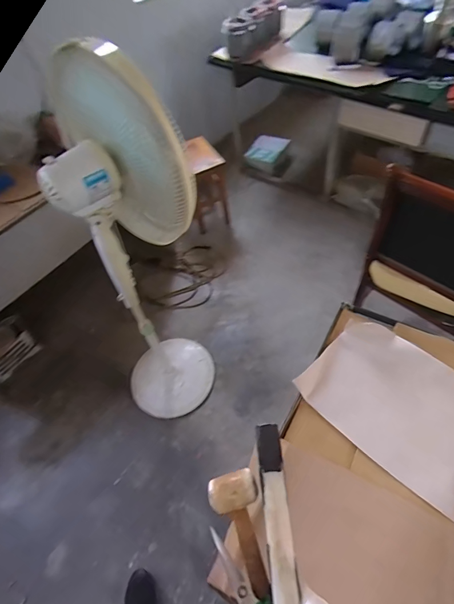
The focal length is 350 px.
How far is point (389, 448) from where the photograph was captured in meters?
0.637

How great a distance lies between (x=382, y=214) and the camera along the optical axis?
1142 millimetres

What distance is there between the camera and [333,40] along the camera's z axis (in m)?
1.652

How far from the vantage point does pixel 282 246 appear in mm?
2113

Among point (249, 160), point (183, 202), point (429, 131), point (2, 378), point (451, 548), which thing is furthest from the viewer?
point (249, 160)

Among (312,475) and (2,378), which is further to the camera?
(2,378)

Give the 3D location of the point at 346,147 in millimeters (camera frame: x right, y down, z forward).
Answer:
(667, -861, 1947)

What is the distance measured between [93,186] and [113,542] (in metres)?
1.282

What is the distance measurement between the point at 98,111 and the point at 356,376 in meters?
0.752

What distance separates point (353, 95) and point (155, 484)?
201.9 centimetres

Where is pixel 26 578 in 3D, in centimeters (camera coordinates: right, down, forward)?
(-73.6, 101.2, 128.0)

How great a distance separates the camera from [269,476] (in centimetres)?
45.5

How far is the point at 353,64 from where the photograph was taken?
1.766m

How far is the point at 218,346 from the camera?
170.8cm

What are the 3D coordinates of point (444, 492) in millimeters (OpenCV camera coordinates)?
(371, 325, 596)

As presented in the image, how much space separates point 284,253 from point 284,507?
1770 millimetres

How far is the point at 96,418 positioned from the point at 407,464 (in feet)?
4.718

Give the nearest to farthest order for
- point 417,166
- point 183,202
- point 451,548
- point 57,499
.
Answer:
point 451,548 < point 183,202 < point 57,499 < point 417,166

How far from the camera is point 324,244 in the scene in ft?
6.881

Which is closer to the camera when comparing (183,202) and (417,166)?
(183,202)

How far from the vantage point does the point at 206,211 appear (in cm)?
212.7

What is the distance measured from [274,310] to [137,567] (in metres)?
1.274

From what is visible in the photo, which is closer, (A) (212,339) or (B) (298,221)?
(A) (212,339)
